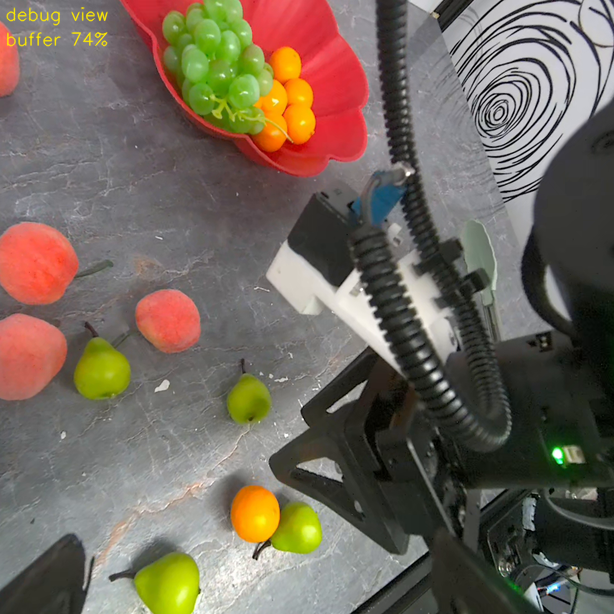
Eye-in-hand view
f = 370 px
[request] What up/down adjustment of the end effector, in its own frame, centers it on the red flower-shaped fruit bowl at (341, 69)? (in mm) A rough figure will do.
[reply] Should be 147mm up.
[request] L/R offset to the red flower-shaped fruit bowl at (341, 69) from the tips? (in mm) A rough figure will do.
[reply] Roughly 92mm to the right.
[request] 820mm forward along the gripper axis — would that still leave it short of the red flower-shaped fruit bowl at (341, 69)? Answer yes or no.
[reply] No
